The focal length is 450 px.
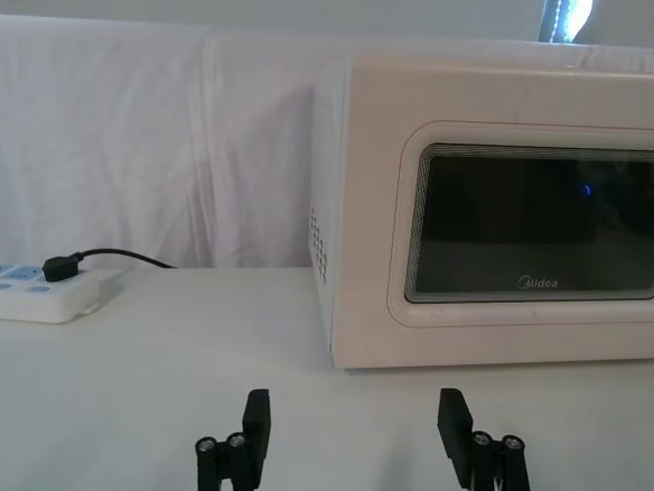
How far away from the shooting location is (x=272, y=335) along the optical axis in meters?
0.438

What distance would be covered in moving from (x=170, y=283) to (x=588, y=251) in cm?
44.8

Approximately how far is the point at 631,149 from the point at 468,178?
0.410ft

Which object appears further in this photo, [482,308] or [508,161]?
[482,308]

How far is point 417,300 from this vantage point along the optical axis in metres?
0.353

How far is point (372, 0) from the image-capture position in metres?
0.792

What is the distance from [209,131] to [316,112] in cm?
15.3

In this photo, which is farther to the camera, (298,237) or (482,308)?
(298,237)

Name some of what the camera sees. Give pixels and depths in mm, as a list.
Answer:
- power strip (30, 292): 440 mm

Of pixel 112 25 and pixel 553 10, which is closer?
pixel 112 25

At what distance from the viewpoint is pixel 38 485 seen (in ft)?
0.874

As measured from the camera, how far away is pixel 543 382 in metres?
0.373

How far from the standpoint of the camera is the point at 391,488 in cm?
27.1

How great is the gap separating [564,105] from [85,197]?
586mm

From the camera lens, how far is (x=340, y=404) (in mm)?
343

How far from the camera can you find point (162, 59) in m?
0.567

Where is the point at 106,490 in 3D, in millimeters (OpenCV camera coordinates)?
(-133, 148, 264)

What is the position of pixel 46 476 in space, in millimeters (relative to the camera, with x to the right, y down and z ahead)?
(-175, 144, 273)
